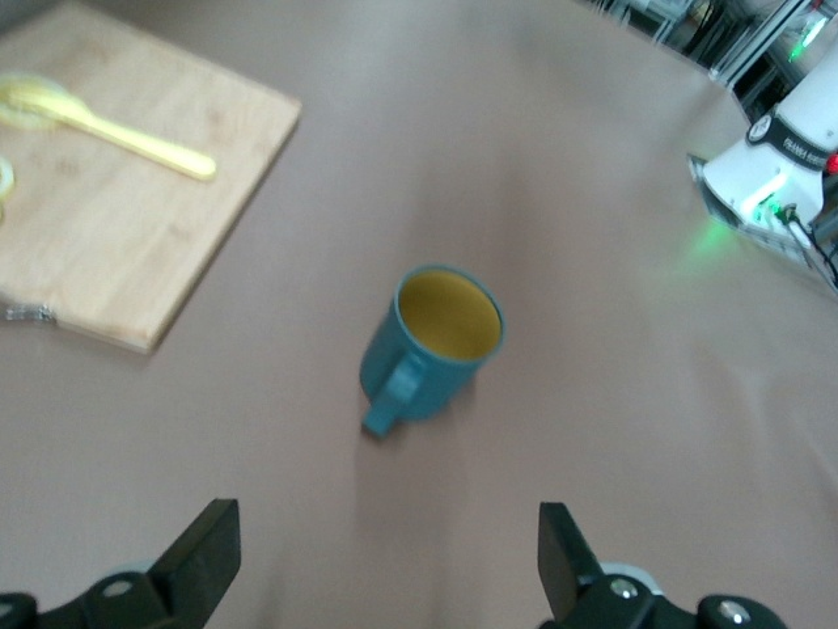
<question>To get the cutting board at 111,235 to the handle at 397,393, which way does it have to go in the frame: down or up?
(a) down
(b) up</question>
<answer>a</answer>
<question>Versus the handle at 397,393, is the cutting board at 111,235 further right or further left in the image?
(a) left
(b) right</question>
<answer>a</answer>
<question>Assuming the cup at 440,328 does not move, does the gripper need to slide leftward to line up with it?
(a) No
(b) Yes</question>
<answer>a</answer>
